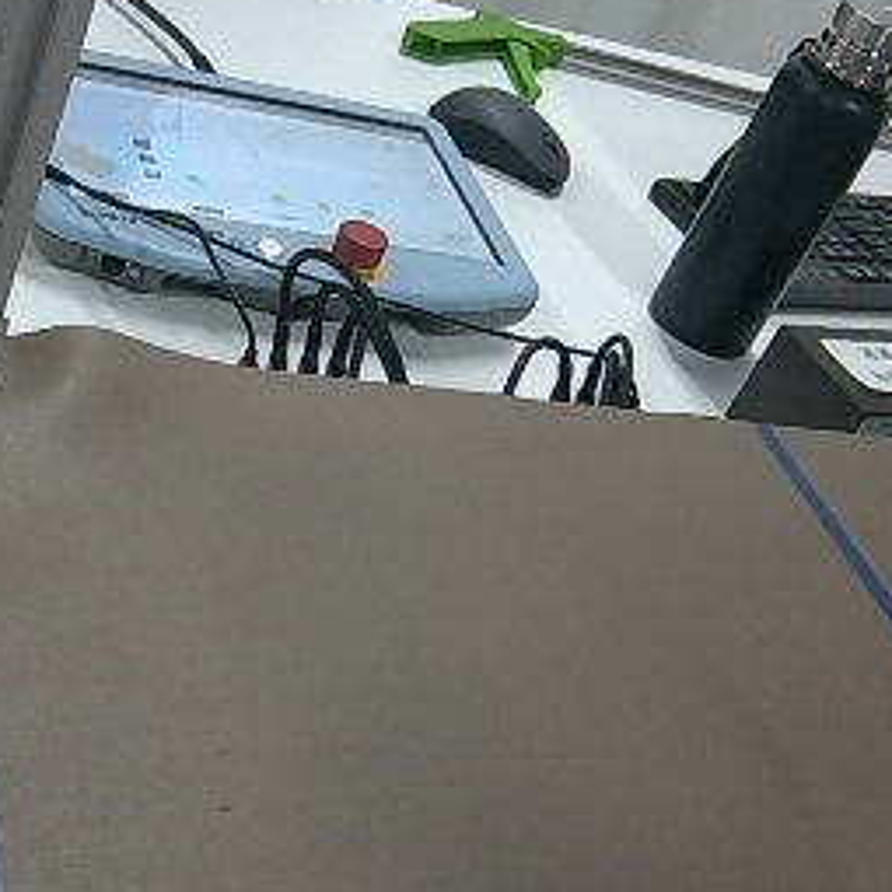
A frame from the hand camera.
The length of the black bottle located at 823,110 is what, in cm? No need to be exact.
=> Best guess, 23 cm.
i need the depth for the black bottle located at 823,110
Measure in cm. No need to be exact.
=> Looks like 94 cm.
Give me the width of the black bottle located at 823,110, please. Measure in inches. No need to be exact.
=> roughly 3 in
